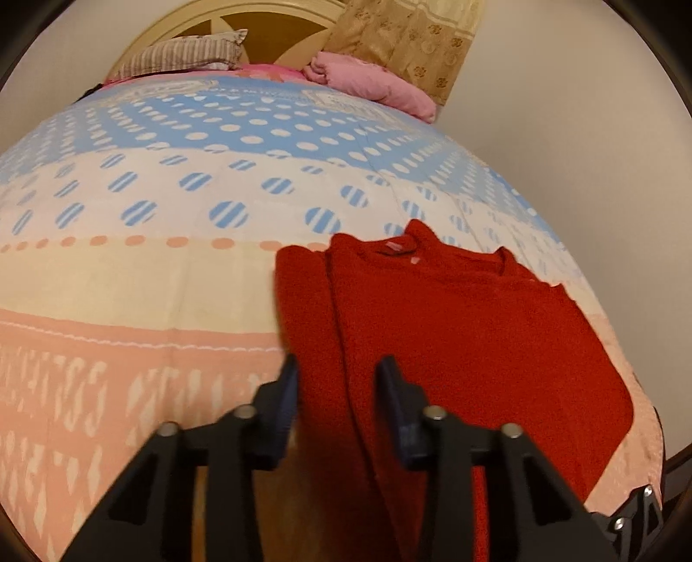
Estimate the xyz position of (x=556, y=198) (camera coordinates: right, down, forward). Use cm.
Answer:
(126.4, -56.0, 106.6)

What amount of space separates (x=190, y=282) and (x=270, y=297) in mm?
48

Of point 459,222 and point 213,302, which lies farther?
point 459,222

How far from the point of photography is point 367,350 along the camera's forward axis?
0.434 ft

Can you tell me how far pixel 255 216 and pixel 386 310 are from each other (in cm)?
11.3

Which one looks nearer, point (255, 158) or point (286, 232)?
point (286, 232)

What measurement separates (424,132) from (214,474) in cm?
90.9

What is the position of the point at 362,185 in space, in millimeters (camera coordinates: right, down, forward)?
(26, -114, 260)

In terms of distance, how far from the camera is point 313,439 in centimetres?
10.1

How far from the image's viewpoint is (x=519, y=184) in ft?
4.29

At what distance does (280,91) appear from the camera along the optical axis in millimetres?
535

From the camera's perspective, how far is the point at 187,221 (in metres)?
0.16

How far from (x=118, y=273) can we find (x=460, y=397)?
8.43 inches

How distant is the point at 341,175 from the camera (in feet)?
0.86

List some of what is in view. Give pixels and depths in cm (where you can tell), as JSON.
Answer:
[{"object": "cream wooden headboard", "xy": [207, 21]}, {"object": "red knitted sweater", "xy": [467, 328], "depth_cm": 17.0}]

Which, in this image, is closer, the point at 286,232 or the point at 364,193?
the point at 286,232

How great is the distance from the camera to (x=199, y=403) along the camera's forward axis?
0.325 ft

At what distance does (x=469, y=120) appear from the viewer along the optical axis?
1.43 meters
